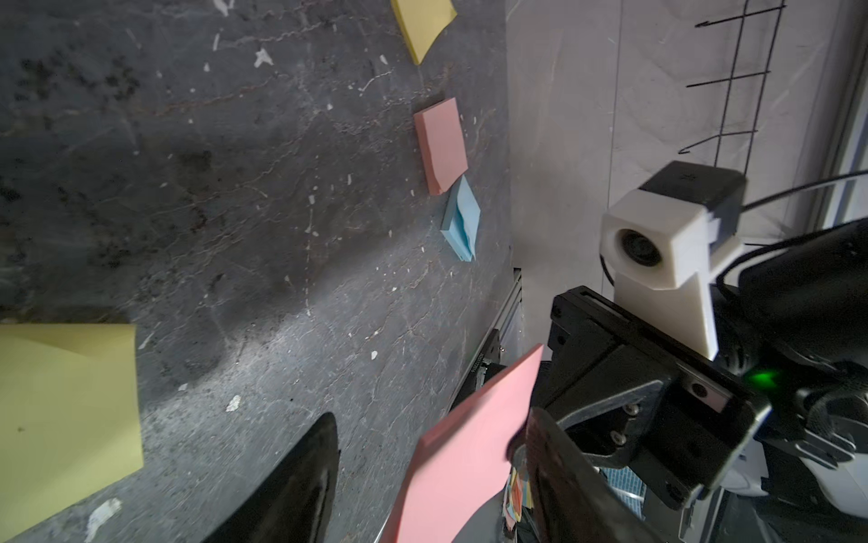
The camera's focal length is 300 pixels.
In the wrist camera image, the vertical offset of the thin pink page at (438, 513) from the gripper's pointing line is 3.2 centimeters down.
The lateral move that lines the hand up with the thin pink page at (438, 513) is 0.2 centimeters to the right.
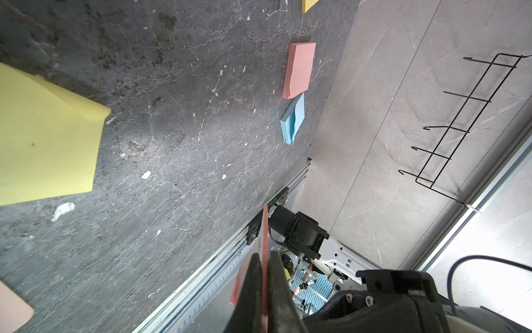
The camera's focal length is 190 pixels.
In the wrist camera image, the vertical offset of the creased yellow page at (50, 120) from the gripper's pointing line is 6.1 centimeters up.
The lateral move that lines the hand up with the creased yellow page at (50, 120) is 11.1 centimeters to the left.
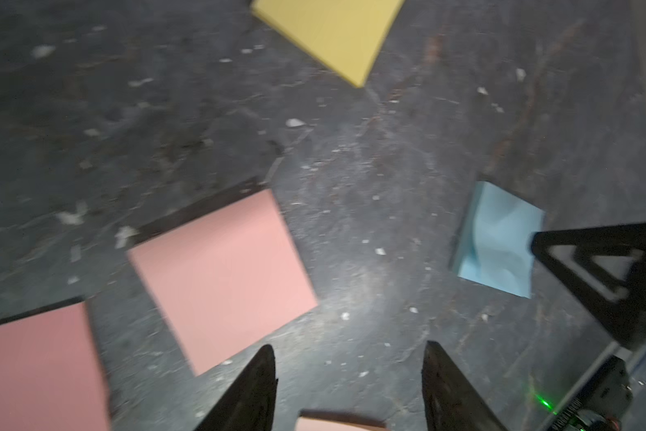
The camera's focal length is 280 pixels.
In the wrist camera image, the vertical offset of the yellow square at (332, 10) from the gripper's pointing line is 11.2 centimeters up.
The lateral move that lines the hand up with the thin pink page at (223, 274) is 7.1 centimeters to the left.
